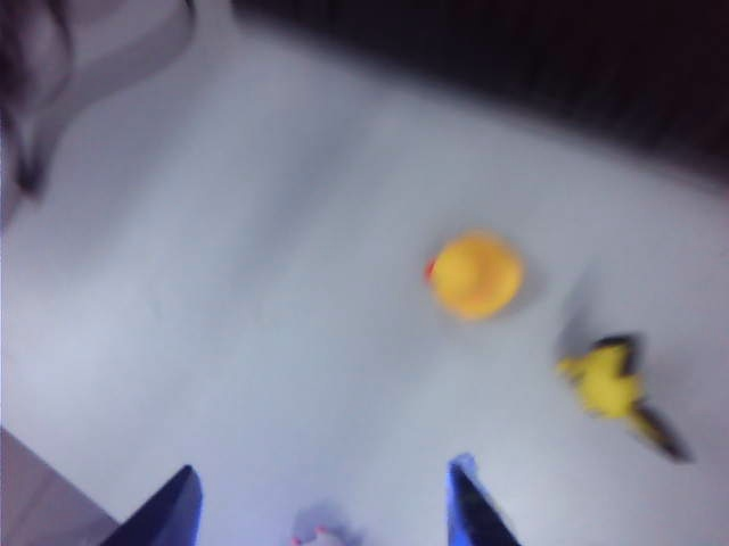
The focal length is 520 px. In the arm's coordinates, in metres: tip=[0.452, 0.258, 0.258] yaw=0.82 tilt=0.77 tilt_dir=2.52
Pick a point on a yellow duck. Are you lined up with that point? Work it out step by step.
Yellow duck: at (476, 274)
Where the gripper would land, going straight down: (402, 410)
Error right in the image ~ 0.041 m
Error up in the image ~ 0.073 m
Image right, in the arm's axes = (cos(yaw), sin(yaw)) = (cos(0.82), sin(0.82)) = (0.682, 0.731)
Image up, in the arm's axes = (-sin(yaw), cos(yaw)) = (-0.731, 0.682)
Move = error right * image right + error up * image up = 0.041 * (0.682, 0.731) + 0.073 * (-0.731, 0.682) = (-0.025, 0.080) m
Target = tip + move = (0.452, 0.258) + (-0.025, 0.080) = (0.427, 0.338) m
Length of the move = sqrt((-0.025)**2 + 0.080**2) = 0.084 m
Lined up (within 0.02 m)? 0.084 >= 0.02, so no
